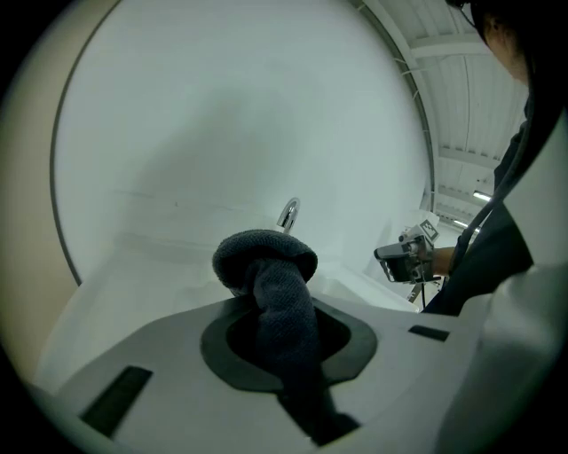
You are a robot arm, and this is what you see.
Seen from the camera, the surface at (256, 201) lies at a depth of 42 cm.
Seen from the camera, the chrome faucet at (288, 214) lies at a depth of 45 cm.
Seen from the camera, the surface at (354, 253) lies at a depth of 88 cm.
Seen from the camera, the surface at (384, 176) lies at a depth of 77 cm.
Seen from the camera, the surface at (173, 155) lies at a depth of 27 cm.
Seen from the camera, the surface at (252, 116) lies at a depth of 32 cm.
